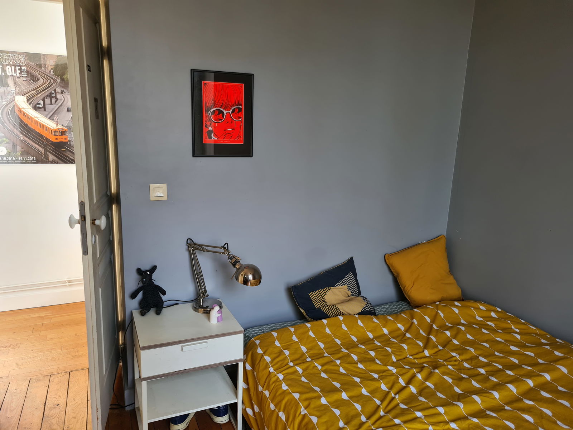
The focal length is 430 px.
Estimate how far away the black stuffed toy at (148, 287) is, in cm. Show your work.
Edges: (156, 265), (156, 314)
True size ≈ 24.1 cm
Size in pixels = 314 − 265 = 49 px
Distance = focal length × true size ÷ size in pixels = 430 × 24.1 ÷ 49 = 211.5 cm
